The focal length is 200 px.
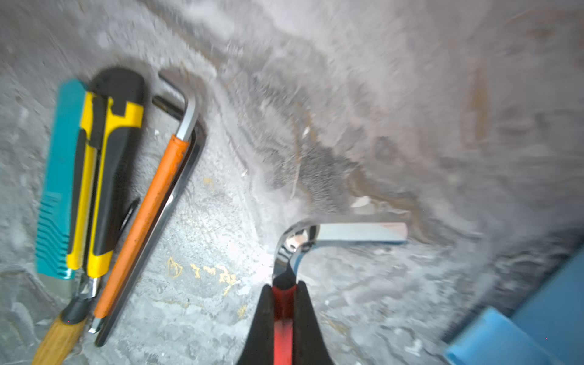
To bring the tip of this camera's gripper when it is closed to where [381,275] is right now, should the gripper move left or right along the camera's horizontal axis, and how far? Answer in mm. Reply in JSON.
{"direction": "right", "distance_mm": 80}

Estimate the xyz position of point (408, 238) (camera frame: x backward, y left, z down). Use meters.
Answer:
(-0.149, -0.096, 0.041)

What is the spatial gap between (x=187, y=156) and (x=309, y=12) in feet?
0.41

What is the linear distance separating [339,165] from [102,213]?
172 millimetres

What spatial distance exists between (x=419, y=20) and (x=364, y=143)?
8.0cm

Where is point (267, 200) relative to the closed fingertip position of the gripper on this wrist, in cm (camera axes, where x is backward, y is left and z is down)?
(-6.0, 0.6, -3.5)

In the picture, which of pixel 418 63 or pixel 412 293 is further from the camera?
pixel 412 293

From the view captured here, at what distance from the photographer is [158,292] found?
0.17 meters

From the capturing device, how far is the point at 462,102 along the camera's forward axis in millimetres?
136

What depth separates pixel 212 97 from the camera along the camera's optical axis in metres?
0.15

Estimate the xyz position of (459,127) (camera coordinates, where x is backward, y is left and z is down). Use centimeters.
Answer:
(-13.8, -12.4, -3.2)

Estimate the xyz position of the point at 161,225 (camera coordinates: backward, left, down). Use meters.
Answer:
(-0.158, 0.089, 0.033)

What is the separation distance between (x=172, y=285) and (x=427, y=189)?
210mm

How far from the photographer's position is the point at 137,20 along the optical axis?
0.14 metres

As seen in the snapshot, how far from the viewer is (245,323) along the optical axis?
0.555 feet

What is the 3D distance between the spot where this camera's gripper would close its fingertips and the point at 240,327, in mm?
105

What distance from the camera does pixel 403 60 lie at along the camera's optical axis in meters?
0.14

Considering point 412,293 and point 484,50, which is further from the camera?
point 412,293

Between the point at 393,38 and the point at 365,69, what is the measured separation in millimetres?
25

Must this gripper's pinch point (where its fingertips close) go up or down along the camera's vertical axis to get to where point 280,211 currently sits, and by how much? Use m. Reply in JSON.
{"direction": "up", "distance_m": 0.028}

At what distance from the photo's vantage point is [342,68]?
0.455ft

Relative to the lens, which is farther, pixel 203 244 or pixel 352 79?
pixel 203 244

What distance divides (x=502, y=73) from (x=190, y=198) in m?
0.23

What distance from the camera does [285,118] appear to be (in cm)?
14.6

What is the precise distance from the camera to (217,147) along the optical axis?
15.3 centimetres
